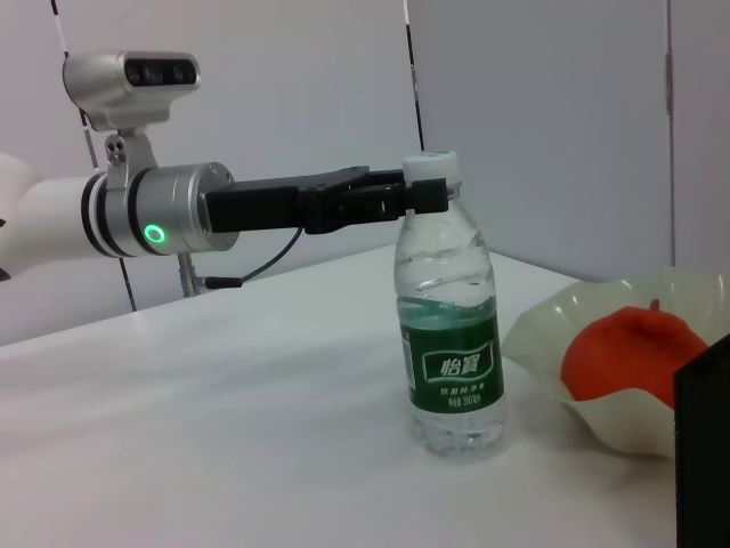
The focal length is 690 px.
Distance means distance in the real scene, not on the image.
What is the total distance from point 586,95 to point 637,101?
0.059 meters

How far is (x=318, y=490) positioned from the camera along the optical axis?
419 millimetres

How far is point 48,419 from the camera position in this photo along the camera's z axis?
0.568 metres

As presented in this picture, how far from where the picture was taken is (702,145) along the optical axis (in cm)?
54.2

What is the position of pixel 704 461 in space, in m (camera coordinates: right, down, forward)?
(0.128, 0.072, 0.269)

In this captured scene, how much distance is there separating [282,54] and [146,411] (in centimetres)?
47.1

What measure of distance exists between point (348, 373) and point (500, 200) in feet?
1.088

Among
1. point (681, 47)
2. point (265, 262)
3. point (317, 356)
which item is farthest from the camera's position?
point (265, 262)

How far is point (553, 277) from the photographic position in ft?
2.368

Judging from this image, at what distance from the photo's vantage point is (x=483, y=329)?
0.392 m

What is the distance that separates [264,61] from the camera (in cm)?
82.8

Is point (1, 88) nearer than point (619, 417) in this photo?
No

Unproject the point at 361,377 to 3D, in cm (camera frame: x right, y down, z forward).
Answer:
(-0.9, 8.2, 56.0)

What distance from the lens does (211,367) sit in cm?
62.4

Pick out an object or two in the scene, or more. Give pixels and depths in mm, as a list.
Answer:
- bottle (451, 331): 387 mm
- orange (627, 353): 408 mm

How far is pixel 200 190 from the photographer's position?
41.8 cm

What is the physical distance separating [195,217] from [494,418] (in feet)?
0.707

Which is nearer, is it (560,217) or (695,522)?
(695,522)
